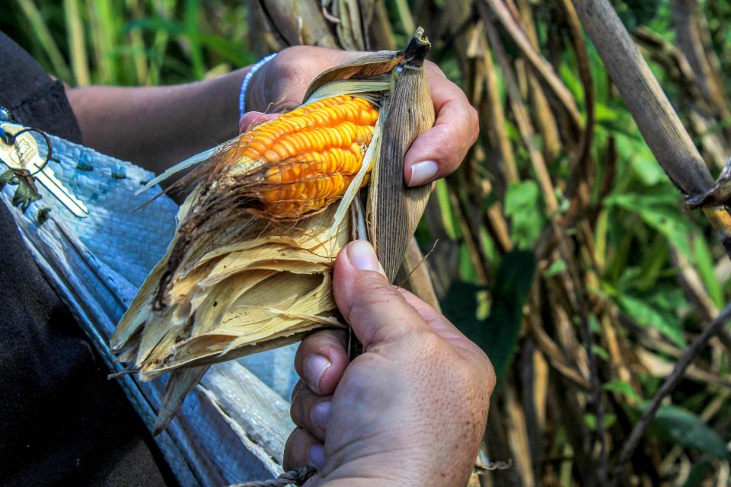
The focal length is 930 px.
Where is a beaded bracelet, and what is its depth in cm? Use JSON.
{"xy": [248, 80], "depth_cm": 55.0}
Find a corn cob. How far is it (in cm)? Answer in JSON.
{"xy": [269, 260], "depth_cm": 43.3}
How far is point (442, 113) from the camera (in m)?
0.477
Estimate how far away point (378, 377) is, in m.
0.392
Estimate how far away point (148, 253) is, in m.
0.507
